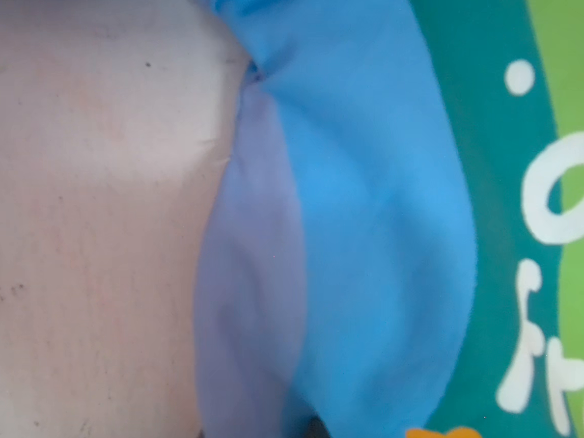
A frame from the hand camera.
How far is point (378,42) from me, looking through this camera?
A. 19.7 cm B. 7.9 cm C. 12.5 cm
B
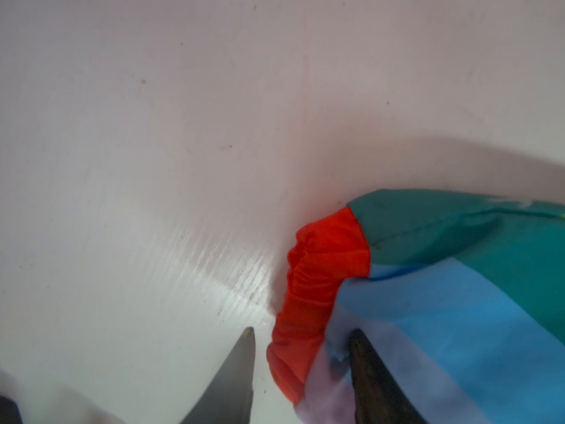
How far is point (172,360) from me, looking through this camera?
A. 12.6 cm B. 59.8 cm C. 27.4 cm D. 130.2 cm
A
